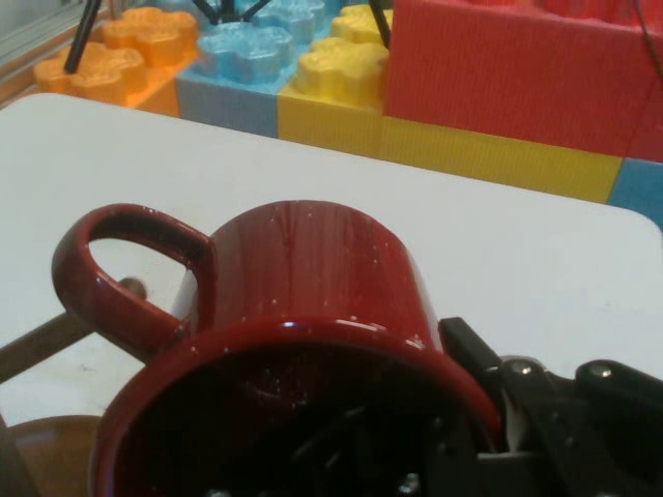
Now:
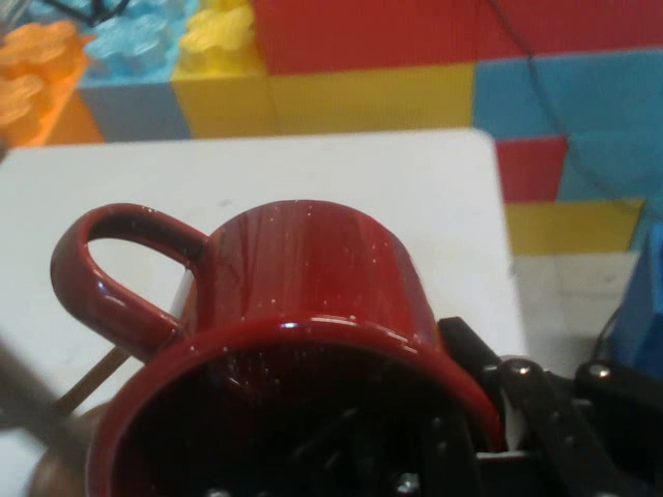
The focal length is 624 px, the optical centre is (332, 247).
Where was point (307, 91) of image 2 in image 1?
[421, 142]
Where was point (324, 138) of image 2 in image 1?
[444, 173]
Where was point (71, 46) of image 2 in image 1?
[186, 37]
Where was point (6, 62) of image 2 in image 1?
[115, 33]
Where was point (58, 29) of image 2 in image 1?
[179, 17]
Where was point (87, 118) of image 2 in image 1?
[177, 112]
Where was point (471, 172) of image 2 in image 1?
[634, 257]
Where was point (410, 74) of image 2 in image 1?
[545, 152]
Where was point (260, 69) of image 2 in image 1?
[376, 108]
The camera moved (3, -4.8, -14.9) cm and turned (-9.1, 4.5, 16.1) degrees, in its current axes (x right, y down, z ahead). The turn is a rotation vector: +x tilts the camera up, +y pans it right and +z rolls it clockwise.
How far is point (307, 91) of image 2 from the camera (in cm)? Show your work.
In image 1: (421, 142)
Lens distortion: small
Without the rotation = (421, 142) rotated by (9.1, -4.5, -16.1) degrees = (327, 24)
Parallax in y = 24 - 91 = -67 px
Pixels from centre = 24 - 247 = -223 px
Depth = (focal length · move down - pixels from centre · move ahead) / parallax = (624 · (-4.8) - (-223) · (-14.9)) / (-67) = (-2995.2 - 3322.7) / (-67) = -6317.9 / (-67) = 94.3 cm
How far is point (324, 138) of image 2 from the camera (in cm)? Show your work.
In image 1: (444, 173)
Lens distortion: small
Without the rotation = (444, 173) rotated by (9.1, -4.5, -16.1) degrees = (358, 50)
Parallax in y = 50 - 138 = -88 px
Pixels from centre = 50 - 247 = -197 px
Depth = (focal length · move down - pixels from centre · move ahead) / parallax = (624 · (-4.8) - (-197) · (-14.9)) / (-88) = (-2995.2 - 2935.3) / (-88) = -5930.5 / (-88) = 67.4 cm
